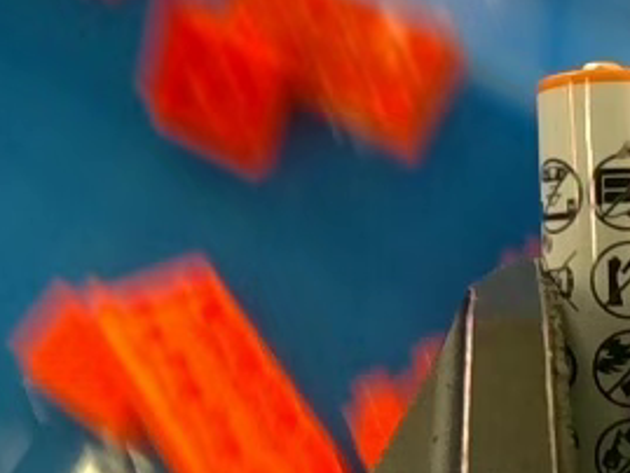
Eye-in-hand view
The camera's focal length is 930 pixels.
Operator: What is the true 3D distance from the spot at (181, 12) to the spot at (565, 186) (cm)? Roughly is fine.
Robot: 16 cm
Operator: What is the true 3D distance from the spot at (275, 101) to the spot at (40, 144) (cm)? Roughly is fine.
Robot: 6 cm
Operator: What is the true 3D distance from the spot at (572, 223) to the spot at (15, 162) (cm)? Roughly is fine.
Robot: 19 cm
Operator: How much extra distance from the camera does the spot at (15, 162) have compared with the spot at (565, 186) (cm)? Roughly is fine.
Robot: 16 cm
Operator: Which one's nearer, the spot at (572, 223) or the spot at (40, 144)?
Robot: the spot at (572, 223)
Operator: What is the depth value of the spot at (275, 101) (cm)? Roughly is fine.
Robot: 23 cm
